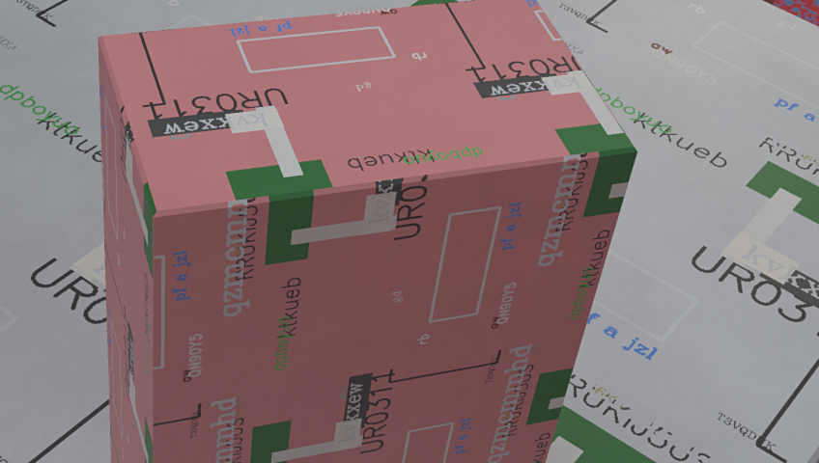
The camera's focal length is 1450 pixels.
Input: Distance of the spot at pixel <304, 373> from the lens? Use centimeters. Return JSON.
Output: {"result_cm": 31.2}
Input: Report the depth value at the spot at pixel <592, 235>. Use centimeters. Return JSON.
Output: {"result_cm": 31.2}
Input: Is the separation between the spot at pixel <116, 45> and the camera under 20 cm? Return JSON.
Output: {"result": false}
Input: Camera-to-spot at pixel <489, 106> range? Use centimeters. Return JSON.
Output: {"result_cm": 30.2}
Input: What's the distance from my viewpoint to the spot at pixel <313, 101>? Use centimeters. Return JSON.
Output: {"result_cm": 29.6}
Input: Not the pixel distance, the real one: how far is the spot at pixel <313, 101> from the spot at pixel <604, 283>? Use centimeters. Return JSON.
Output: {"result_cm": 24.2}
